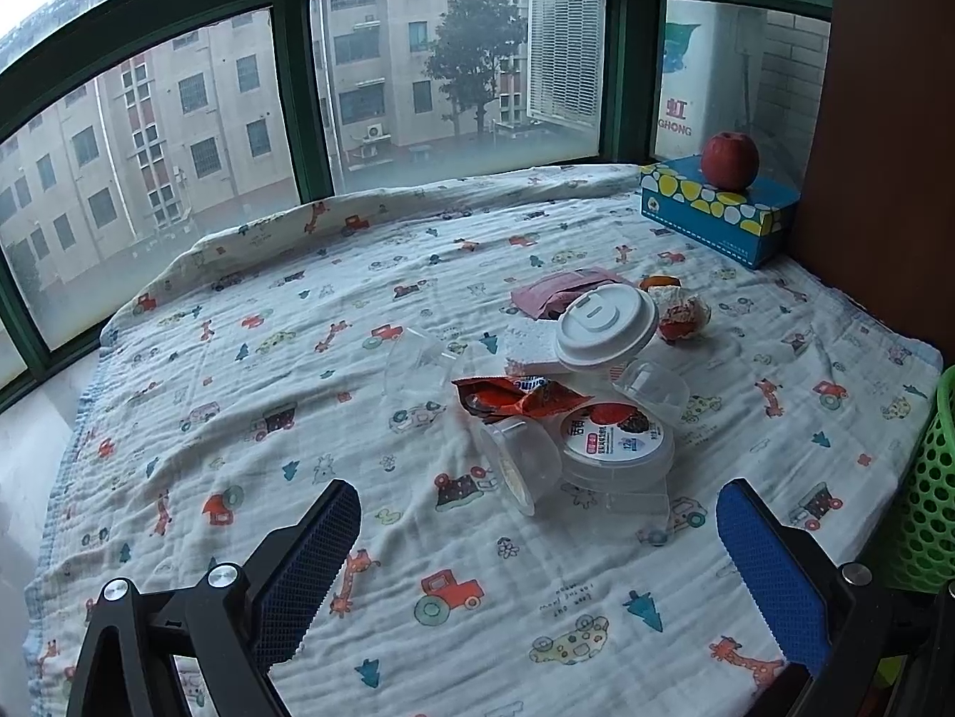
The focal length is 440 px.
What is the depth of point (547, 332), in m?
0.401
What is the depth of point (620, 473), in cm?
26.9
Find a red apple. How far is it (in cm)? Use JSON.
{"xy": [730, 161], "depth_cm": 50.5}
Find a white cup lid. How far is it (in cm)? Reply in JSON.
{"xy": [607, 318], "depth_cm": 34.6}
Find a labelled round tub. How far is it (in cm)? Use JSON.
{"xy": [618, 443], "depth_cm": 29.2}
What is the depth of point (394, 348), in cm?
42.3
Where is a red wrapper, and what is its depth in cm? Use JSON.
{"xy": [518, 396], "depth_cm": 30.4}
